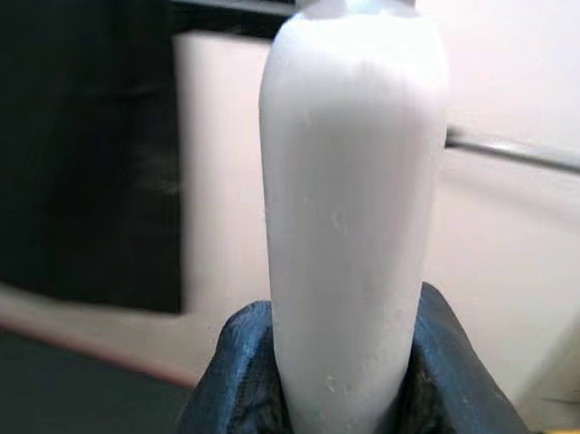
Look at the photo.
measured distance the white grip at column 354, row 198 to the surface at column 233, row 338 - 3.3 centimeters
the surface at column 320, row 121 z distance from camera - 5.3 centimeters
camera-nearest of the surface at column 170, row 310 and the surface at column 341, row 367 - the surface at column 341, row 367
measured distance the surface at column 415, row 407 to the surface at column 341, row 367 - 1.3 centimeters
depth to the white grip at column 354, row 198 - 5.6 centimeters
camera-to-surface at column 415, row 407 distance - 6.2 centimeters
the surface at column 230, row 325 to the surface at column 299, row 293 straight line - 2.1 centimeters
